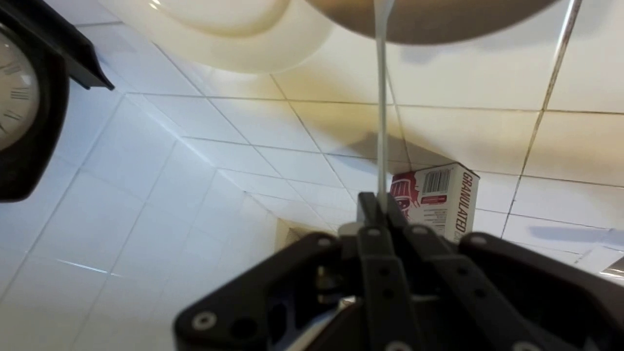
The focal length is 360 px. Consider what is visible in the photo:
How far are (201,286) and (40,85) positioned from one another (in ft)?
1.43

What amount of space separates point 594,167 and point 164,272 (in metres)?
0.58

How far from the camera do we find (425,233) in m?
0.13

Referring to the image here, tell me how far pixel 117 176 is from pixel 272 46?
13.50 inches

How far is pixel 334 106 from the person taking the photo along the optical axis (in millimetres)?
354

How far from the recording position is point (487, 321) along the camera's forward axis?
0.252 feet

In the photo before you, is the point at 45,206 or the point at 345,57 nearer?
the point at 345,57

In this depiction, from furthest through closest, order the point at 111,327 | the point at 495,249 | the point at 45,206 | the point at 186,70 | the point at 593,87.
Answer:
the point at 111,327 → the point at 45,206 → the point at 186,70 → the point at 593,87 → the point at 495,249

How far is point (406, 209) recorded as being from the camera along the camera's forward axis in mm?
403

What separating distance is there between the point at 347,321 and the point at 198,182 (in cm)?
58.5

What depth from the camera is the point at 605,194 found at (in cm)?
34.6

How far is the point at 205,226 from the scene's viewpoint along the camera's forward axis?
26.03 inches

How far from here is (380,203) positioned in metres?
0.15

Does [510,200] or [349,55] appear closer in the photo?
[349,55]

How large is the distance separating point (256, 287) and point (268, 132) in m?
0.37

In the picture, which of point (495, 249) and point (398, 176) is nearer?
point (495, 249)

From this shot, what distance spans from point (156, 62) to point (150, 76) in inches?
1.48

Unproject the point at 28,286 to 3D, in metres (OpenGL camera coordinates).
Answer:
(-0.323, -0.125, -0.406)

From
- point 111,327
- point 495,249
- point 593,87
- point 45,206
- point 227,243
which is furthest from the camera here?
point 227,243

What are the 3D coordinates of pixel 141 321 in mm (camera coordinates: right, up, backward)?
(-265, -224, -552)

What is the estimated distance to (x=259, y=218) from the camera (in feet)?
2.71

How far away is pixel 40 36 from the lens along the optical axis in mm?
342

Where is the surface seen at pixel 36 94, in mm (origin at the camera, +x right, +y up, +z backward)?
(-275, 81, -356)
